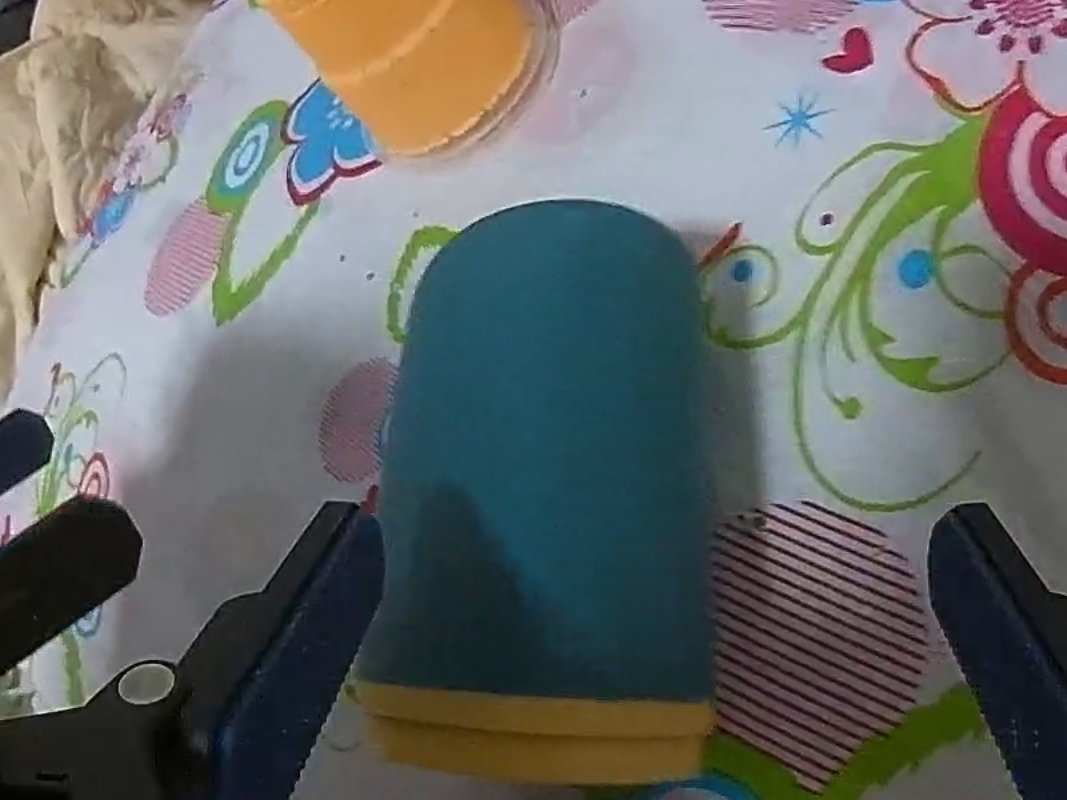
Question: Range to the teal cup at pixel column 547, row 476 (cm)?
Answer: 13.1 centimeters.

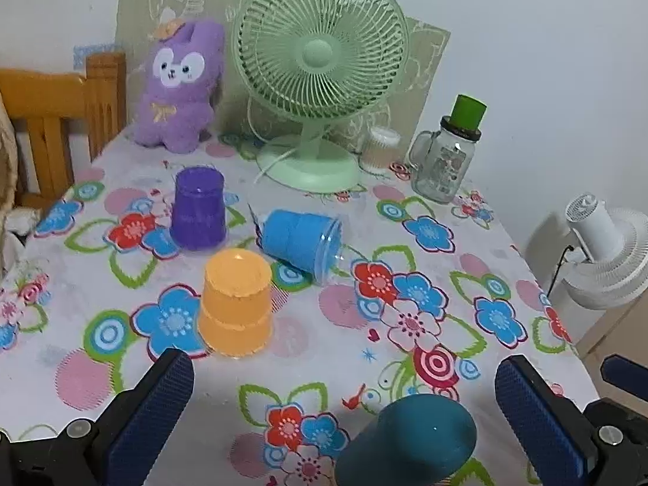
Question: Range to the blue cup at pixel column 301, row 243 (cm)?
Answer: 37.3 centimeters.

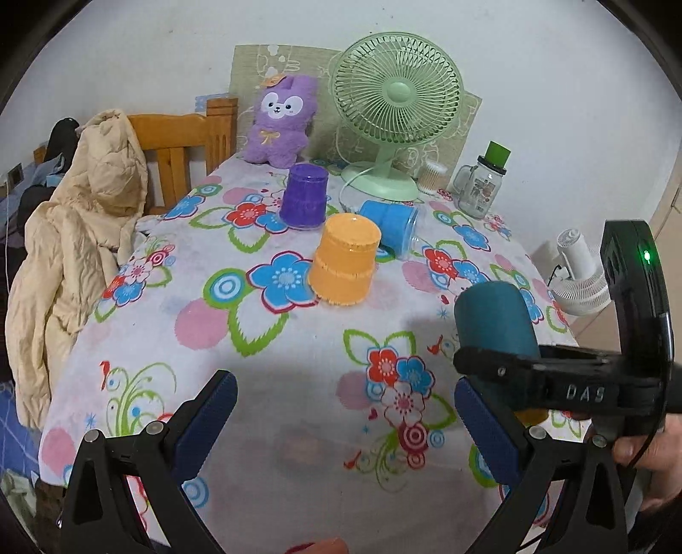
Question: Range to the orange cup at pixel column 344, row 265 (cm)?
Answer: 23.7 centimeters.

